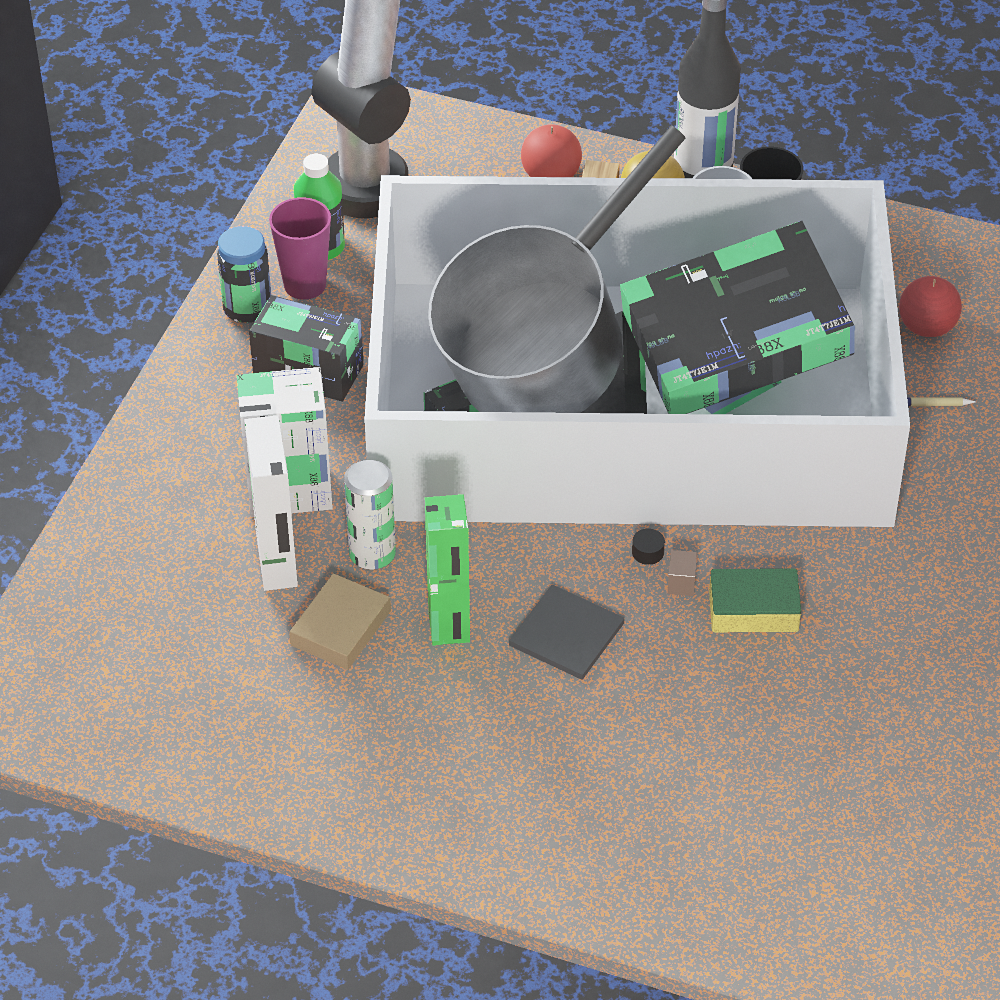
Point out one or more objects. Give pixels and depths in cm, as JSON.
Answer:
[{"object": "box", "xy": [447, 569], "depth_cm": 298.4}, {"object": "bottle", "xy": [708, 95], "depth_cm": 343.0}]

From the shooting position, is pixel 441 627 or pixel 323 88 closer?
pixel 441 627

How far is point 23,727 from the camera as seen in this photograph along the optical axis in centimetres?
300.5

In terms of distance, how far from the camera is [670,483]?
123.76 inches

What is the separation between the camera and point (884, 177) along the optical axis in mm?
4913

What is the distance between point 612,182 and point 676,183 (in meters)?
0.076

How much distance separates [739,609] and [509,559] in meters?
0.276

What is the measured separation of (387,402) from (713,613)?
0.492 metres

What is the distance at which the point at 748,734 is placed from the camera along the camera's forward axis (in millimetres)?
2997

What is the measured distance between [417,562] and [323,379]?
0.285 meters

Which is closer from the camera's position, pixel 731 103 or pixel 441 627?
pixel 441 627

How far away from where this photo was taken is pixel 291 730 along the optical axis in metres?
3.002

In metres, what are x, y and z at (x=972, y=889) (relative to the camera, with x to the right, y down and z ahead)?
(0.485, 0.400, 2.866)

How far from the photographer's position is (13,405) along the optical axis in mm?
4550

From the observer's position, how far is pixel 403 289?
344.8cm

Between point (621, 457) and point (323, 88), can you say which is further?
point (323, 88)

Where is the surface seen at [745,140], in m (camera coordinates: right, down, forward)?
(0.438, -0.642, 4.979)

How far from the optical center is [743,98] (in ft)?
16.584
